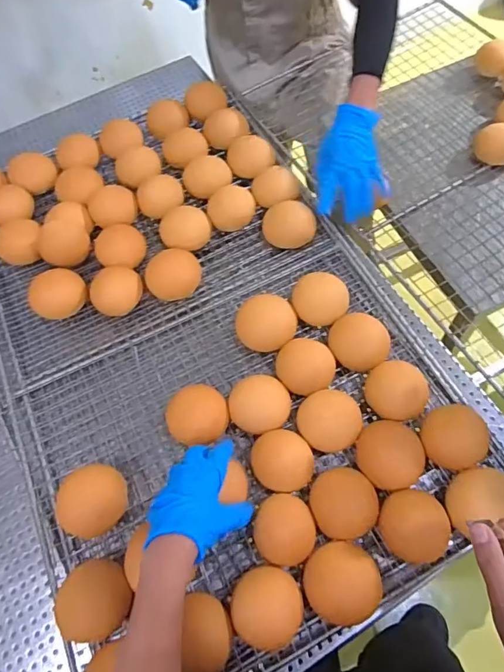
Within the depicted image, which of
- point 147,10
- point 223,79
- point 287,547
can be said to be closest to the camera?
point 287,547

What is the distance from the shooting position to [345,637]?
52.1 centimetres

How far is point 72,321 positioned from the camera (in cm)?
71.2

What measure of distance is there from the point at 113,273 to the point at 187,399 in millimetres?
228

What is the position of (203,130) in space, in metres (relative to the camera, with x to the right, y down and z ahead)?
(-0.084, -0.364, 0.812)

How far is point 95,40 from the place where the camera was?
153.9 centimetres

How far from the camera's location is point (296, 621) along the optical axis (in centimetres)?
48.4

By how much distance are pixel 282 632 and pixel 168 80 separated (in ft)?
3.478

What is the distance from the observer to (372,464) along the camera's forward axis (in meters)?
0.566

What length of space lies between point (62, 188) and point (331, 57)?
64.1cm

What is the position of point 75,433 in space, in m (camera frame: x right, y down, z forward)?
(-0.239, 0.131, 0.643)

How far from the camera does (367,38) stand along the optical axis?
2.370 feet

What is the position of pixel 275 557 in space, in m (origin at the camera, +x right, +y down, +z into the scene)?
(0.026, 0.241, 0.513)

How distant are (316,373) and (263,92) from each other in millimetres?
802

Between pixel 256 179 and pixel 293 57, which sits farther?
pixel 293 57

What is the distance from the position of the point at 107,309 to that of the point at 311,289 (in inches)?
11.79

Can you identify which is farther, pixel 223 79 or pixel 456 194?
pixel 223 79

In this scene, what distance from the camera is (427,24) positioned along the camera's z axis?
3.132 ft

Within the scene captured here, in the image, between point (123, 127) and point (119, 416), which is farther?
point (123, 127)

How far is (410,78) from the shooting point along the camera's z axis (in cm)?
91.1

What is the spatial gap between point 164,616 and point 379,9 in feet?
2.821

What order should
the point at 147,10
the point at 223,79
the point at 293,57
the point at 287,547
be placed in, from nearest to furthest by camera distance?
1. the point at 287,547
2. the point at 293,57
3. the point at 223,79
4. the point at 147,10

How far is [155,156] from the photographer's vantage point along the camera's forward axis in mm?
782
